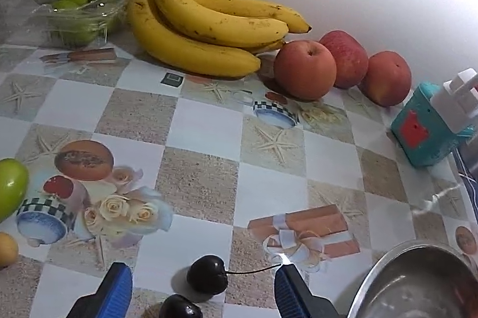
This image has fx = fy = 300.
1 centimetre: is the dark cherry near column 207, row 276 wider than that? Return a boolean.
true

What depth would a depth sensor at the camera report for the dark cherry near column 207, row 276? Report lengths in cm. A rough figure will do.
19 centimetres

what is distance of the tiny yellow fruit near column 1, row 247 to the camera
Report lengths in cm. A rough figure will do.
17 centimetres

